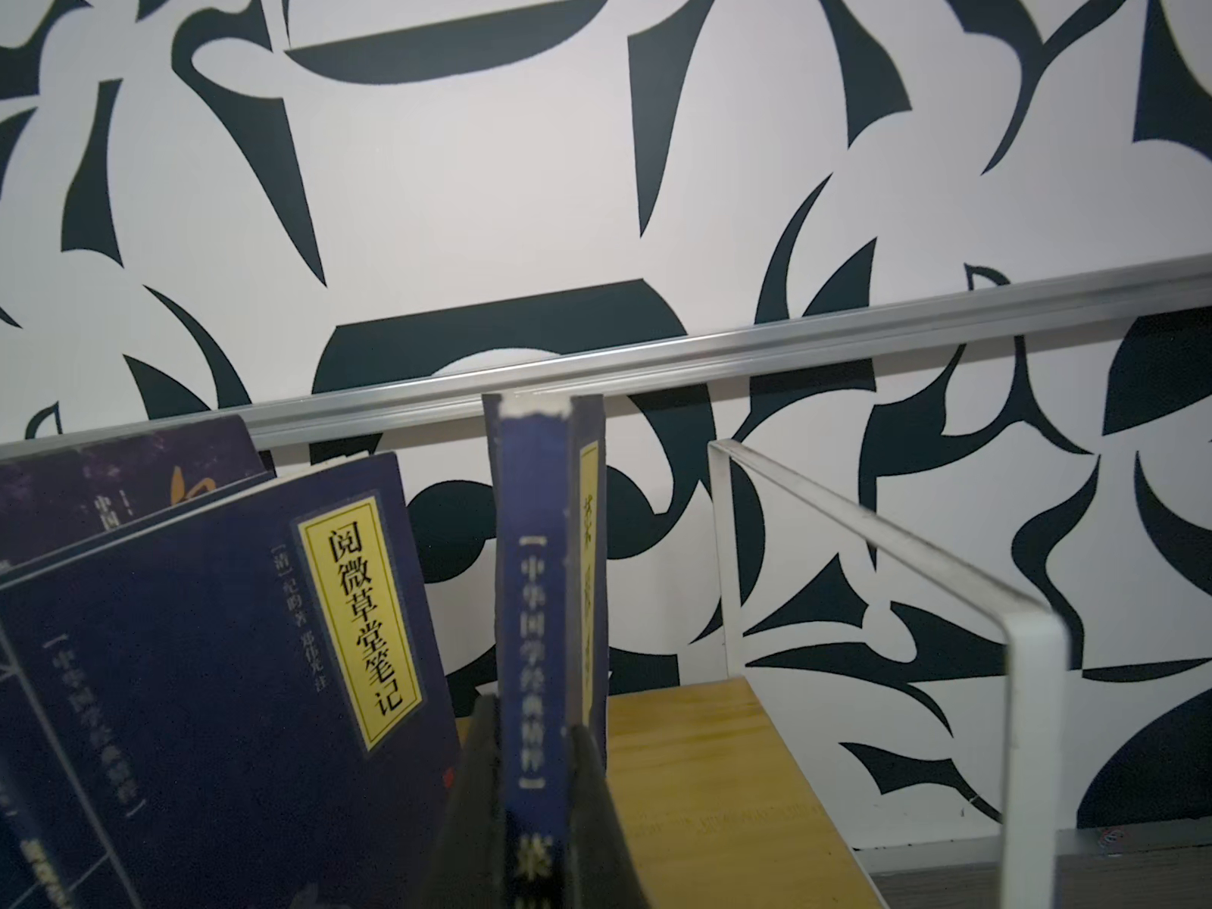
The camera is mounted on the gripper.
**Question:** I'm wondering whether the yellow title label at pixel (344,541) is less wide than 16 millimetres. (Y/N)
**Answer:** N

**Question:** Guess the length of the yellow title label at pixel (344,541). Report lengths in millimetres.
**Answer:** about 91 millimetres

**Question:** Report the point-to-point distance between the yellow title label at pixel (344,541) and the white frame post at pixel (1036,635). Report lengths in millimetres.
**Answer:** about 204 millimetres

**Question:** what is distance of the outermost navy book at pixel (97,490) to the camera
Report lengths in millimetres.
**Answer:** about 170 millimetres

